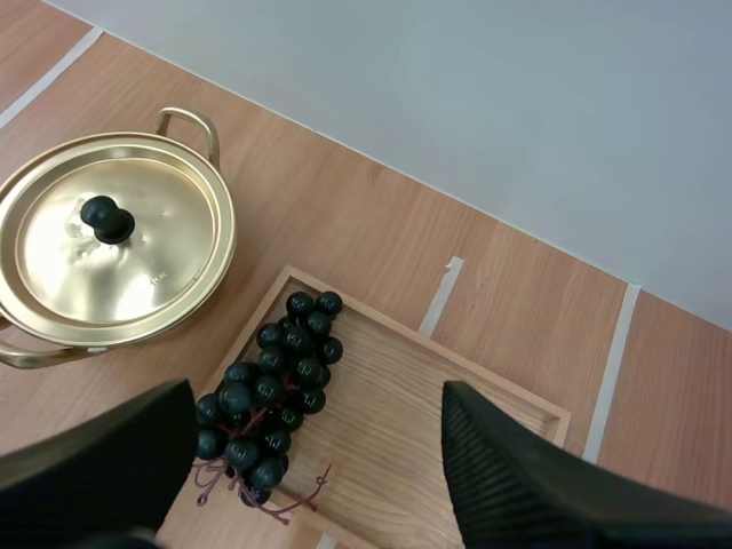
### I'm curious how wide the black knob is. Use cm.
3.4

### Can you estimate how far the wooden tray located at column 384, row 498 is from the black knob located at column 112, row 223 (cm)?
27.3

